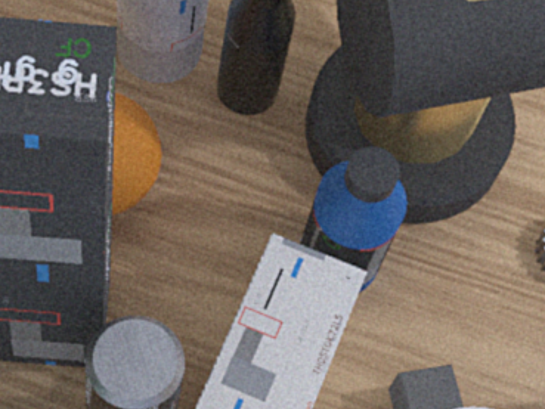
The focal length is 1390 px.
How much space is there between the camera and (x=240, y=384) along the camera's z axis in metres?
0.789

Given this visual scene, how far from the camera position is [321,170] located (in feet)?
3.063

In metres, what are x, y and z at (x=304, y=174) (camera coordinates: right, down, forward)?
(0.022, -0.020, 0.942)

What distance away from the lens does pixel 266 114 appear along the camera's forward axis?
95.9 cm

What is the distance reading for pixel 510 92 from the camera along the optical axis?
2.730ft

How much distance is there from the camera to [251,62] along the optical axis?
0.896m

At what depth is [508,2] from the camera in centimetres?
78.2

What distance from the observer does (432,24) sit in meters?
0.772

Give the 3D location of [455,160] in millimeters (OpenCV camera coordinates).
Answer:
(119, -29, 920)

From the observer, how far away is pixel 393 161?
807mm

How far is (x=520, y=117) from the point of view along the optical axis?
981 mm
